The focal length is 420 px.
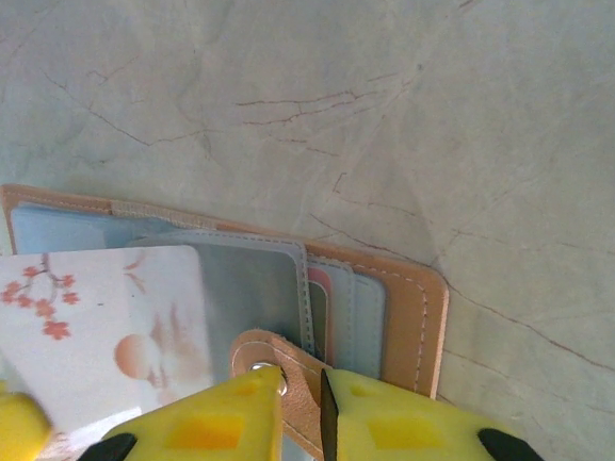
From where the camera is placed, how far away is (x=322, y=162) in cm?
8.8

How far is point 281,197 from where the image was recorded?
0.316 feet

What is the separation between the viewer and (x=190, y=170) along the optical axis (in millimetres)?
111

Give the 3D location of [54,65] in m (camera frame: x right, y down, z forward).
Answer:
(-0.084, -0.055, 0.137)

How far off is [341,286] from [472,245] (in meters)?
0.027

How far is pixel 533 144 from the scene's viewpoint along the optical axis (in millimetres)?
67

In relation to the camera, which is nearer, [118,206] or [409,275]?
[409,275]

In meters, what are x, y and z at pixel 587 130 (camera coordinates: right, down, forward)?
(0.041, -0.015, 0.062)

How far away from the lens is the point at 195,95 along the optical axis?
0.342 feet

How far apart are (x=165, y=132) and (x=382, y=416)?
0.291 ft

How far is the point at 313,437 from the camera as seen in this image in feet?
0.306

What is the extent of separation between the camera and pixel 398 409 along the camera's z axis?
0.071 m

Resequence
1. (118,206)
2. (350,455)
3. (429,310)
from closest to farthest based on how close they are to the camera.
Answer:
1. (350,455)
2. (429,310)
3. (118,206)

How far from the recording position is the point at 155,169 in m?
0.120

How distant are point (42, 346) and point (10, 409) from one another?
0.054 feet

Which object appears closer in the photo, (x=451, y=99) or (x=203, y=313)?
(x=451, y=99)

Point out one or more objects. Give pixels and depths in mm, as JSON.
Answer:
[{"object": "card holder", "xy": [410, 314], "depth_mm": 82}]

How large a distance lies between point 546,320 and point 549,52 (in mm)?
43
